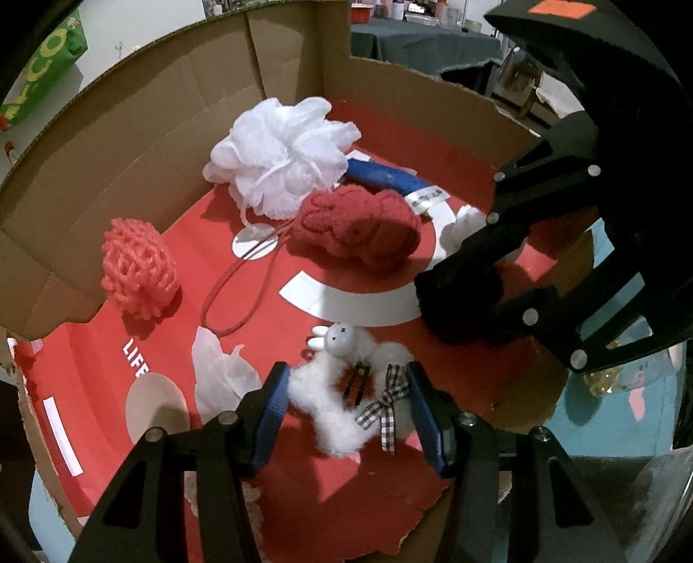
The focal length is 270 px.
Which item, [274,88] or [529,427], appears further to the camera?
[274,88]

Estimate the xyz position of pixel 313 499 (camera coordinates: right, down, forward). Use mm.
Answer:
(-17, 96, 101)

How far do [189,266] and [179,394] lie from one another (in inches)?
3.28

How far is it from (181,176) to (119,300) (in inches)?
4.12

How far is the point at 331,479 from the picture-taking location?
0.11 metres

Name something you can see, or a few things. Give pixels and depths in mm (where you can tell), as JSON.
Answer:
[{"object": "coral foam net sleeve", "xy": [139, 269]}, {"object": "white label", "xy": [427, 198], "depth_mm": 143}, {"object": "checked ribbon bow", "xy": [393, 385], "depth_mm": 102}, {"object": "white mesh bath pouf", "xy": [282, 156]}, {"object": "dark red knitted bunny plush", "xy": [360, 225], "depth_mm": 130}]

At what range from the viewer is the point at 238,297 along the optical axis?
14.4 centimetres

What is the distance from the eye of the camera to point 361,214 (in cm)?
13.0

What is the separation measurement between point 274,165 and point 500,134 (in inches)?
5.76

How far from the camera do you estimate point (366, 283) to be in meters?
0.15

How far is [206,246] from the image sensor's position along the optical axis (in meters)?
0.16

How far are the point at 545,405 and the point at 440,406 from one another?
0.182ft

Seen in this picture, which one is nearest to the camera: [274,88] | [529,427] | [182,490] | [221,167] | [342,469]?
[182,490]

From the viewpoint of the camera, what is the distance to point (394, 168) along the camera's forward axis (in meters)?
0.17

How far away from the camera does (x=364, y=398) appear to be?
0.10m

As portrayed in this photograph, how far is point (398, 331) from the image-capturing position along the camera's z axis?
13.6 centimetres

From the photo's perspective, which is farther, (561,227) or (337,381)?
(561,227)

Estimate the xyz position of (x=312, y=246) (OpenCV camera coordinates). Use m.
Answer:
(-0.021, -0.032, 0.157)
